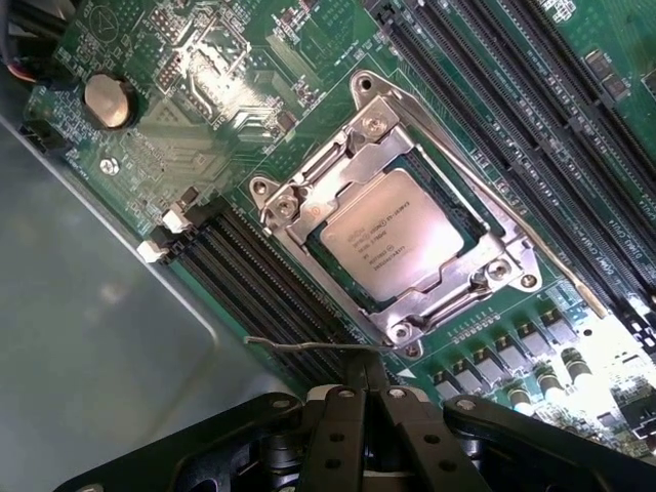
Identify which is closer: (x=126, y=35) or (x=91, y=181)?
(x=126, y=35)

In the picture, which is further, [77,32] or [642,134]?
[77,32]

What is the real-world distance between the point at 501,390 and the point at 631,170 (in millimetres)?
99

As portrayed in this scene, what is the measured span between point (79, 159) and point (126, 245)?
0.04m

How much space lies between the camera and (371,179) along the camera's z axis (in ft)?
0.47

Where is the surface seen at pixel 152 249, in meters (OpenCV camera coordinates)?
(-0.071, 0.000, 0.163)

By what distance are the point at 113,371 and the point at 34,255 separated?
52 millimetres

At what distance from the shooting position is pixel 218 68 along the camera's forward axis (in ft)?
0.48

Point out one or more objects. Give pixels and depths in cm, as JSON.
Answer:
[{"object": "cpu cover", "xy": [325, 190], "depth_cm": 14.9}, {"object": "coin battery", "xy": [110, 98], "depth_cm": 15.6}, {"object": "grey case wall", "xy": [92, 338], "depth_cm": 14.4}]

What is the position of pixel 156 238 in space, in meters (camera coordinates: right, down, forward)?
(-0.068, -0.005, 0.160)

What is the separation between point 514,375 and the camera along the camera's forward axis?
167 mm

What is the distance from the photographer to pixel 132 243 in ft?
0.60

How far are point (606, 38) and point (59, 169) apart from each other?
0.688 feet

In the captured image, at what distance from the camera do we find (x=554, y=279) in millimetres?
149

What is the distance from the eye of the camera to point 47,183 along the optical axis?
0.17 metres

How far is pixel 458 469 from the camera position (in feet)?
0.24

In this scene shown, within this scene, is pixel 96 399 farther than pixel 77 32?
No

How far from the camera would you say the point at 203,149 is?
0.529 feet
